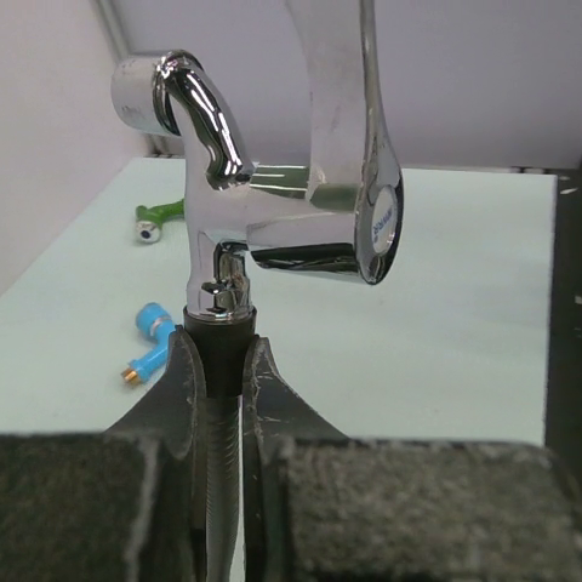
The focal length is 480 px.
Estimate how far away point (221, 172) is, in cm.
12.4
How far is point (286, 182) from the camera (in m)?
0.114
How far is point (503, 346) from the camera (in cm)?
46.2
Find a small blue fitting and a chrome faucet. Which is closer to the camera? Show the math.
Small blue fitting: at (153, 320), depth ≈ 55.8 cm
Chrome faucet: at (325, 217), depth ≈ 10.9 cm
Depths: 10.9 < 55.8
Closer to the camera: chrome faucet
